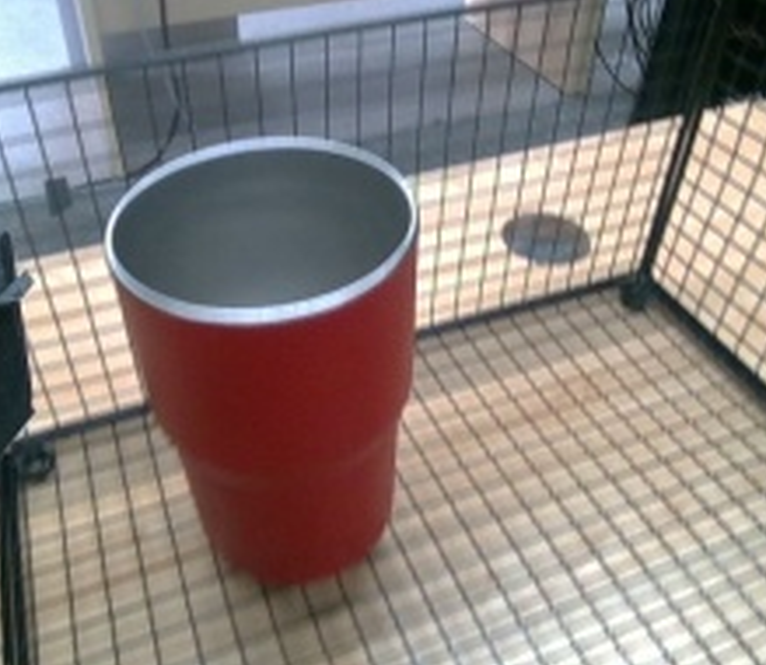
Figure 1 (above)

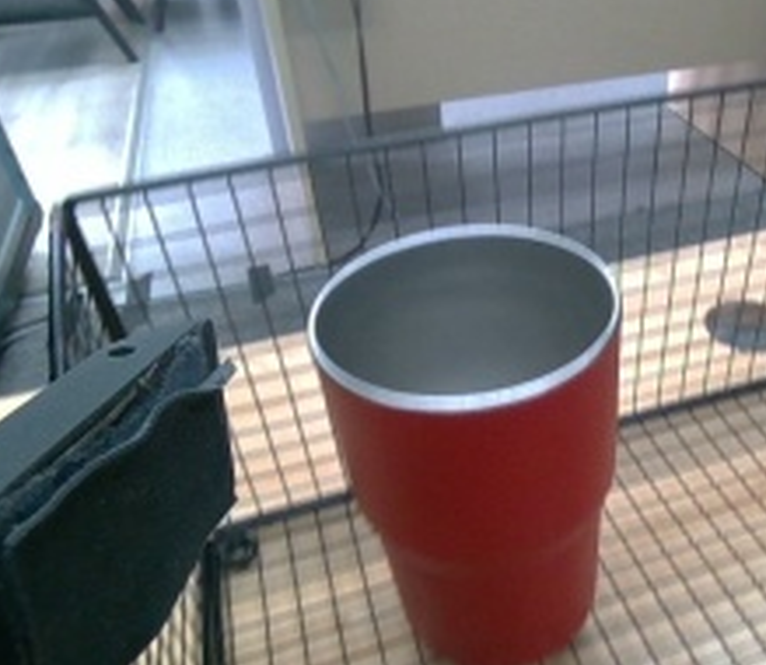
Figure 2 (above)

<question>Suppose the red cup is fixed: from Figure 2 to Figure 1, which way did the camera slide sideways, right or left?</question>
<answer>Right.</answer>
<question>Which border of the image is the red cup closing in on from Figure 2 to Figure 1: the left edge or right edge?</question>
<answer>Left edge.</answer>
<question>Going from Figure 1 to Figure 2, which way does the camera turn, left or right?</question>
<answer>Left.</answer>
